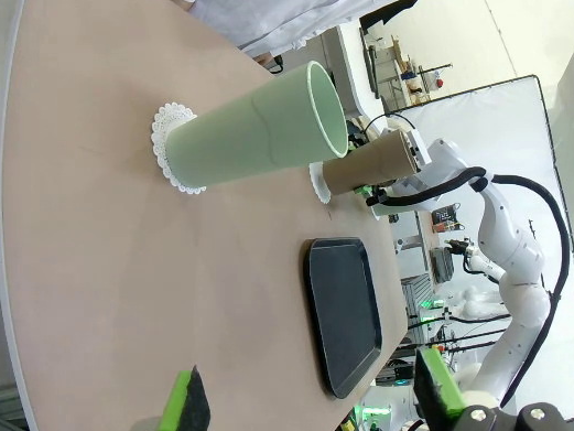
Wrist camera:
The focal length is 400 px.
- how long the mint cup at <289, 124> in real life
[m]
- 0.171 metres
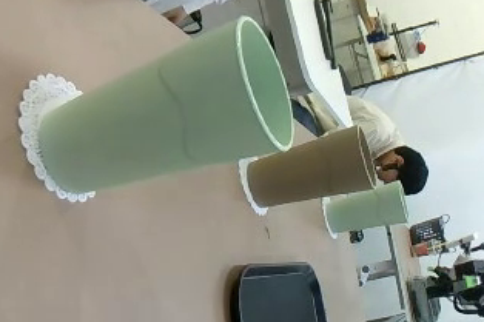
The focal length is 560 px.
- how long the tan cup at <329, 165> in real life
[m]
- 0.166 metres
